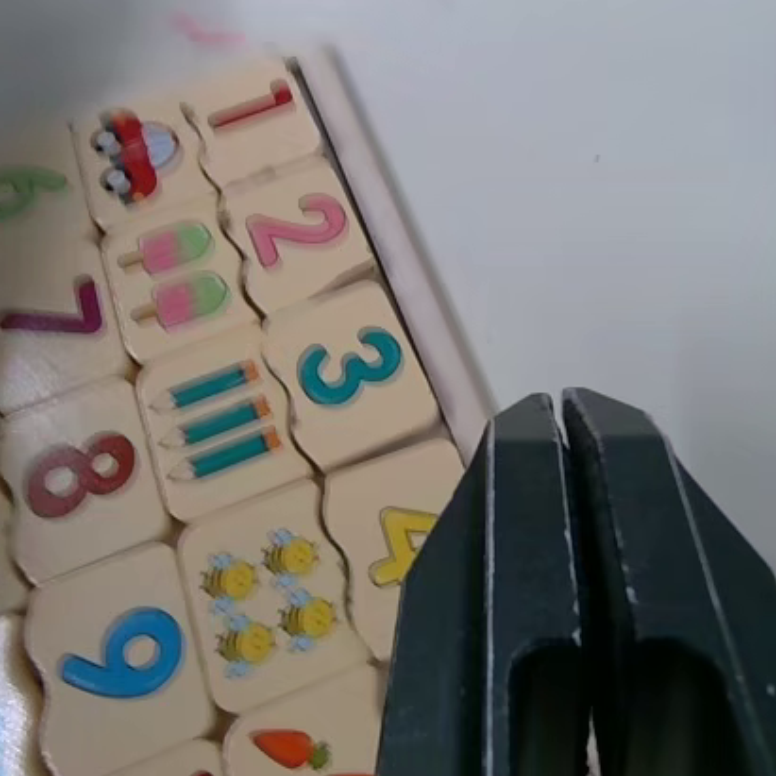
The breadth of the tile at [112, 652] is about 2.6cm.
